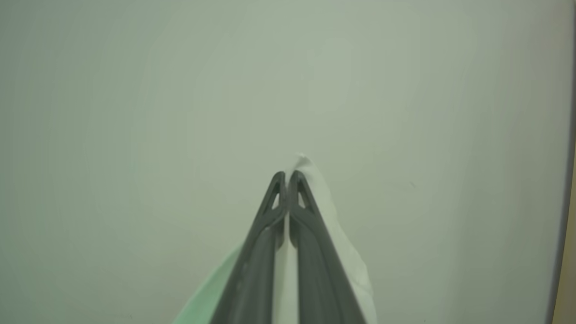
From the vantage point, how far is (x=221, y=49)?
0.482m

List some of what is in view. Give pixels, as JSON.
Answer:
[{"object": "pale wall", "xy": [168, 84]}]

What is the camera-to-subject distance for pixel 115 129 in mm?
442

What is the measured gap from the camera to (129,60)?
0.455 metres

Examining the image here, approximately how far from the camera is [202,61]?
0.478 meters

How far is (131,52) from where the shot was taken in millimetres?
456
